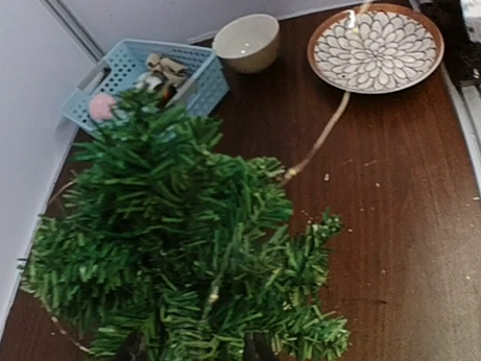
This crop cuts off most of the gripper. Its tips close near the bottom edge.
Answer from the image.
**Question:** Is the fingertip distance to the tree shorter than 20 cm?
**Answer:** Yes

